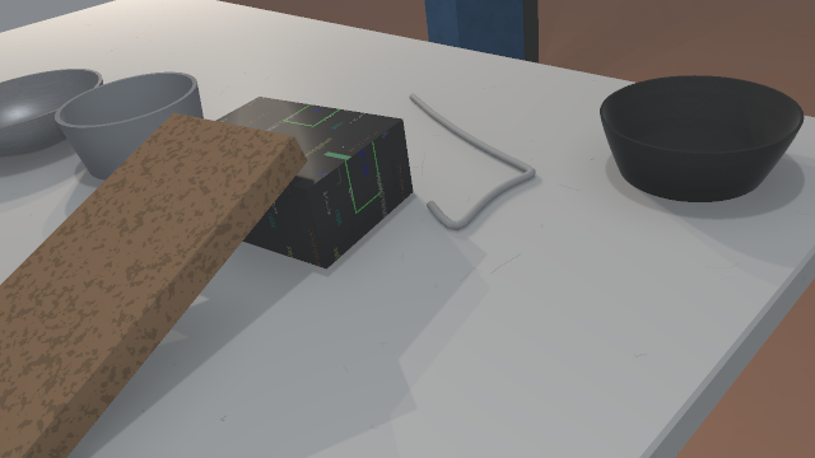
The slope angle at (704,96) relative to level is 72°.
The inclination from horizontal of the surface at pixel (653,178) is 69°.
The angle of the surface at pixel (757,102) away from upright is 17°.
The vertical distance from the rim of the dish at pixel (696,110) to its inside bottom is 0.035 m.
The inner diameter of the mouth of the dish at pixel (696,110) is 0.109 m.
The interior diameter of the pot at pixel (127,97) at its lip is 0.104 m.
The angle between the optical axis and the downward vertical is 57°.
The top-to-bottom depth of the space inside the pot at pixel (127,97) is 0.046 m.
